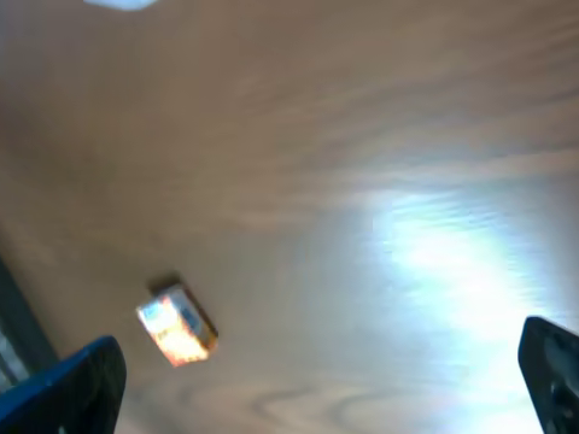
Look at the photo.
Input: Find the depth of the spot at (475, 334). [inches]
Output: about 11.4 inches
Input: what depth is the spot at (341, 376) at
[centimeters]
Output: about 36.7 centimeters
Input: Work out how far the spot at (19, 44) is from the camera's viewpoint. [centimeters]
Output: about 35.5 centimeters
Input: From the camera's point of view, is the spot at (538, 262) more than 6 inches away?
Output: yes
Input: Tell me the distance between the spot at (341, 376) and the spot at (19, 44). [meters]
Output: about 0.418 meters
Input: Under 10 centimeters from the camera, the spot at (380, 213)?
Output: no
